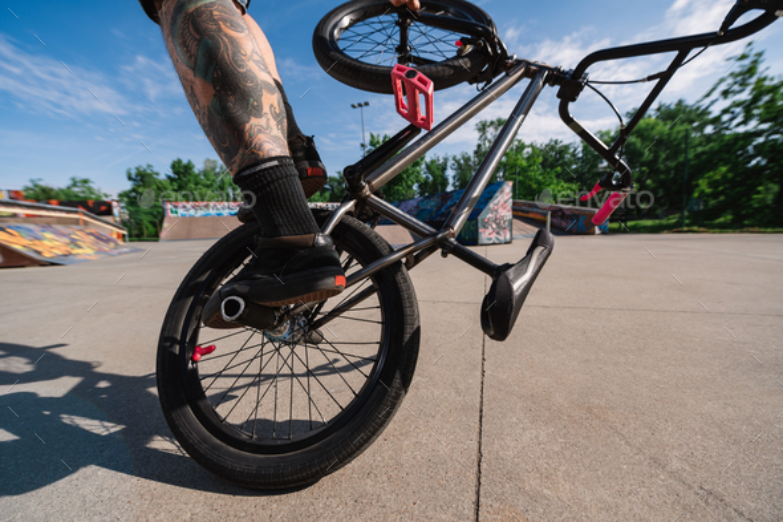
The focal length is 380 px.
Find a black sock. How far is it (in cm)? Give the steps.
Position in the image: (276, 197)
Edge pixels: (256, 164), (300, 234)
Span in the image = √((300 - 256)² + (234 - 164)²) = 83 px
Actual span ≈ 15.0 cm
Depth = focal length × actual span / span in the image = 380 × 15.0 / 83 = 68.7 cm
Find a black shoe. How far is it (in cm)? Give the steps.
Position in the image: (283, 275)
Edge pixels: (205, 307), (339, 255)
Span in the image = √((339 - 205)² + (307 - 255)²) = 144 px
Actual span ≈ 26.1 cm
Depth = focal length × actual span / span in the image = 380 × 26.1 / 144 = 68.9 cm
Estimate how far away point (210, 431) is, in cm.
74.4
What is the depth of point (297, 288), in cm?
65.7
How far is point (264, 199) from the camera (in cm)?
66.8
